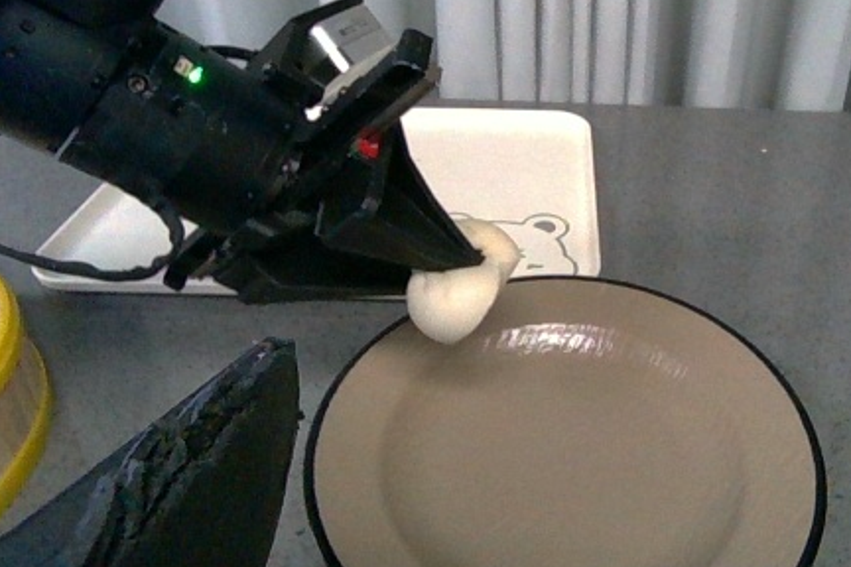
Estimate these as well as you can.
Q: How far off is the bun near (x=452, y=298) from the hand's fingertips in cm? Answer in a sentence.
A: The fingertips are 25.2 cm from the bun near (x=452, y=298).
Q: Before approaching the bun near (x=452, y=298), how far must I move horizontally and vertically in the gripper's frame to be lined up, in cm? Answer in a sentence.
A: To line the gripper up with the bun near (x=452, y=298) in its own frame, it should move 4.5 cm left and 14.6 cm down.
